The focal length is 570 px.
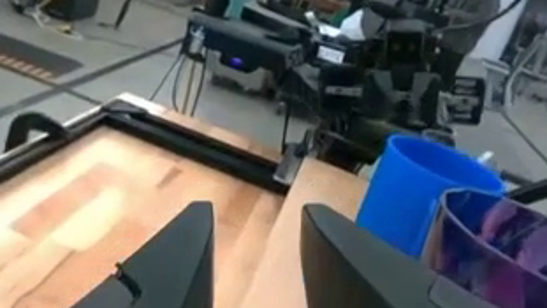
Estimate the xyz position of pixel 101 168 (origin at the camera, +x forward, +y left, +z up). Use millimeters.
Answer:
(813, 253, -21)

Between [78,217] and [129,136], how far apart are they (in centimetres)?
31.2

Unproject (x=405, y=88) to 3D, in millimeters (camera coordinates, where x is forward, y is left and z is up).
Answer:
(713, -158, 80)

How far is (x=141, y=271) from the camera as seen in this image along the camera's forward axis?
0.244ft

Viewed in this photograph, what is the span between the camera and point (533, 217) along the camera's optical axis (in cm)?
30.9

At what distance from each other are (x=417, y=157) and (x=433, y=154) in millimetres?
14

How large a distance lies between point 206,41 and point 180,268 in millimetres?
1256

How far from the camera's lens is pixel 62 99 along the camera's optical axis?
3.106 meters

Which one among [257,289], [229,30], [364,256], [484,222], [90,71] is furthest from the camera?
[90,71]

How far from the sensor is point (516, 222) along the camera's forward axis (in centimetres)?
30.9

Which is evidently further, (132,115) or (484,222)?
(132,115)

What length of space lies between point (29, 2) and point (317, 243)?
4986 mm

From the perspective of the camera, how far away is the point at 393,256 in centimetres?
8.6

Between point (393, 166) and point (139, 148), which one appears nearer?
point (393, 166)

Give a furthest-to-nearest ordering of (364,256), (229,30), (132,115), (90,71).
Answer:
(90,71) > (229,30) > (132,115) > (364,256)

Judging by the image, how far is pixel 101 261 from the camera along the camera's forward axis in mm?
605

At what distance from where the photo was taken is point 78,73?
11.550ft

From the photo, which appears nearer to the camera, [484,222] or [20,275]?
[484,222]

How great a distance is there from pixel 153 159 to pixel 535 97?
4860mm

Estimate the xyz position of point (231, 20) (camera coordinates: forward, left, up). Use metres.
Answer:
(1.314, 0.101, 0.312)

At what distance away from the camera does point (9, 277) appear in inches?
20.69

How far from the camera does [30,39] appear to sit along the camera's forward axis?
3769mm

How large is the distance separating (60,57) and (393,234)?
3.649m
